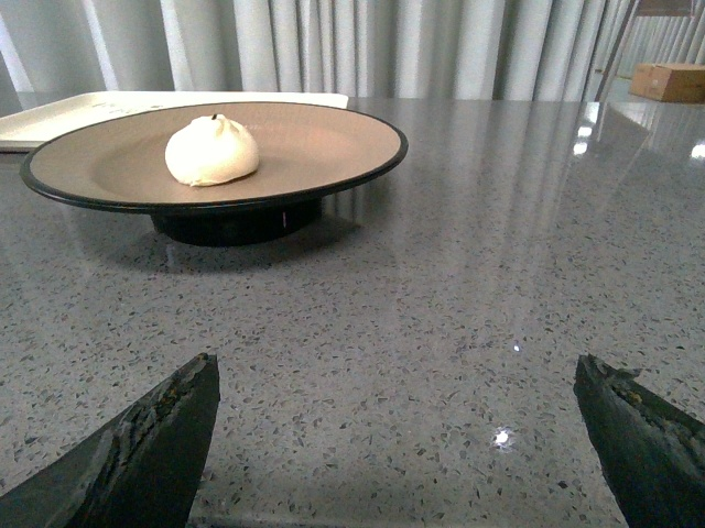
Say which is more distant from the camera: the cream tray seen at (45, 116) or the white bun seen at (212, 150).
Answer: The cream tray
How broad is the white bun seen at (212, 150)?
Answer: 5.7 cm
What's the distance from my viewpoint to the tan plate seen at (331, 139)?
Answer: 33.2 cm
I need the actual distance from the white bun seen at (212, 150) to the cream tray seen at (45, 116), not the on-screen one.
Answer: 40.5 cm
